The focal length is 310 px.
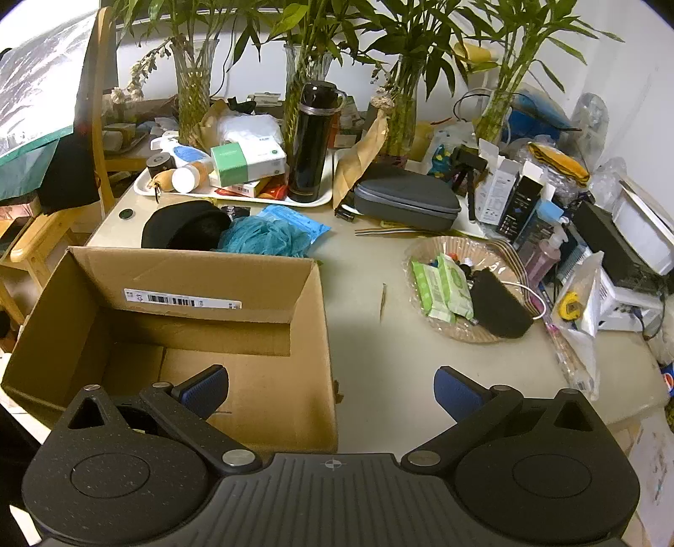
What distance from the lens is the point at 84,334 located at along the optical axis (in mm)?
259

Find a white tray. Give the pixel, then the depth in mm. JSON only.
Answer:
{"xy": [311, 201], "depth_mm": 613}

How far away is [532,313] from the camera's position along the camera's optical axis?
457mm

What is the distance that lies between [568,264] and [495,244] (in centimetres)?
19.2

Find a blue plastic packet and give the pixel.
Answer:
(299, 219)

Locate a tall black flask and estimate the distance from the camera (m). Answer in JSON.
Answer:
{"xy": [312, 143], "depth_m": 0.517}

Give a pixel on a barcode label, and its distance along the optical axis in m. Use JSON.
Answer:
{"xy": [183, 300], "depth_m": 0.288}

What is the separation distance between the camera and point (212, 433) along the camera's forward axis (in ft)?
0.212

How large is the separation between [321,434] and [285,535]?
0.552 ft

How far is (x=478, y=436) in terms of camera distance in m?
0.063

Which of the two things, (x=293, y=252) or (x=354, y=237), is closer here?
(x=293, y=252)

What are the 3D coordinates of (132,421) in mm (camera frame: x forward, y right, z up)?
(74, -59, -38)

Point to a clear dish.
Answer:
(426, 248)

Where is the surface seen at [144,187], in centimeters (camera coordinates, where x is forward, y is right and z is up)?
(56.1, -40.4, 22.6)

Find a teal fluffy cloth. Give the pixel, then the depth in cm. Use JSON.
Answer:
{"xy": [266, 238], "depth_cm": 37.4}

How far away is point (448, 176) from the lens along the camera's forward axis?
0.661m

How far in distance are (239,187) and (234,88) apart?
744 mm

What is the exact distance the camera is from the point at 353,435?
0.343 metres

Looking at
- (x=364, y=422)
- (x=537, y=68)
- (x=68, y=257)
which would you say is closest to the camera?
(x=68, y=257)

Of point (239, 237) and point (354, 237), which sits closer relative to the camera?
point (239, 237)

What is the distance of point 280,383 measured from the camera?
36.1 cm

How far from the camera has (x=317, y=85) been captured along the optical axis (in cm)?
44.0

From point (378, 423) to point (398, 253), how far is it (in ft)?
1.029
